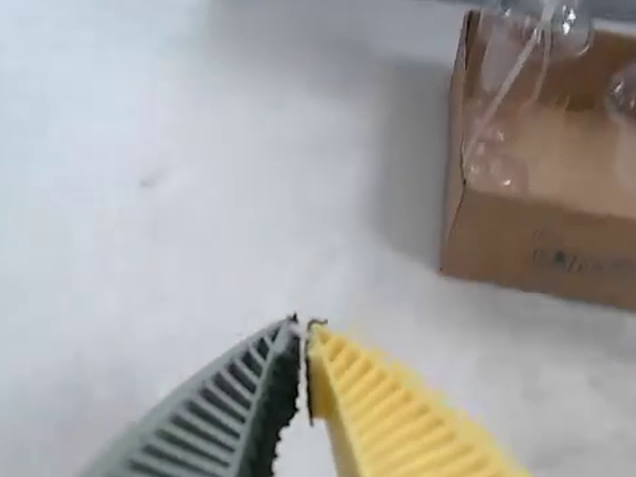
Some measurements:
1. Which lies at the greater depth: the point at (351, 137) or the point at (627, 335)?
the point at (351, 137)
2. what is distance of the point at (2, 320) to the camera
~241 mm
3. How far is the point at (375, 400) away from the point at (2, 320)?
~189 mm
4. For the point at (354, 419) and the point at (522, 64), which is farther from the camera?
the point at (522, 64)
